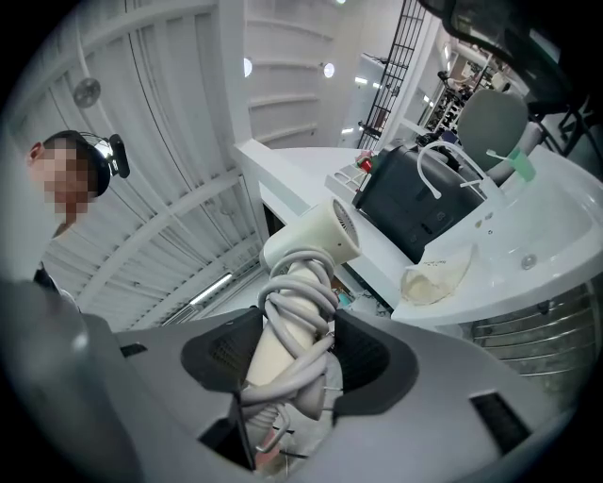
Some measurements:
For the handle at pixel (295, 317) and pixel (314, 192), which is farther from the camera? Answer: My answer is pixel (314, 192).
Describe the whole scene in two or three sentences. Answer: A gripper with dark pads holds a cream-coloured hair dryer with its grey cord wrapped around it. To the right are a white counter with a dark container on it and a white sink with a curved white faucet. On the left is a person wearing a device on their head, under a white ribbed ceiling.
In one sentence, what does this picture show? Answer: A fisheye view of a gripper holding a light-coloured hair dryer wrapped in its cord, near a white sink and counter.
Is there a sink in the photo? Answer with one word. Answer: Yes
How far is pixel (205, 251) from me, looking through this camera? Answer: 2.41 meters or so.
